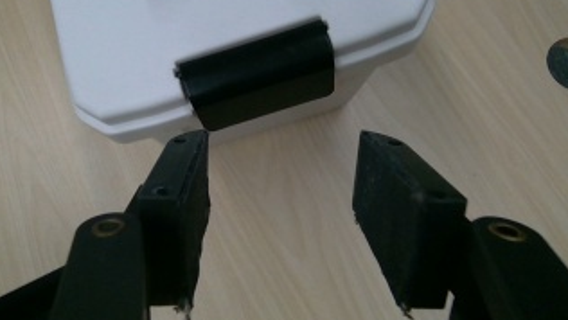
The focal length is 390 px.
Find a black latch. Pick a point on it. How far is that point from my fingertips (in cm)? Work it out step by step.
Where the fingertips would meet: pixel (274, 153), depth: about 11.2 cm
Black latch: pixel (245, 81), depth: about 17.3 cm
Forward = object depth - fingertip depth = 17.3 - 11.2 = 6.1 cm
Right of the fingertips: about -0.8 cm
Down from the fingertips: about -2.8 cm
Straight-line distance = sqrt(forward^2 + right^2 + down^2) = sqrt(6.1^2 + (-0.8)^2 + (-2.8)^2) = 6.8 cm
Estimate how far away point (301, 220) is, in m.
0.30
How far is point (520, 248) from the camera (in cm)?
6.2
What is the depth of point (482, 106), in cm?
31.7
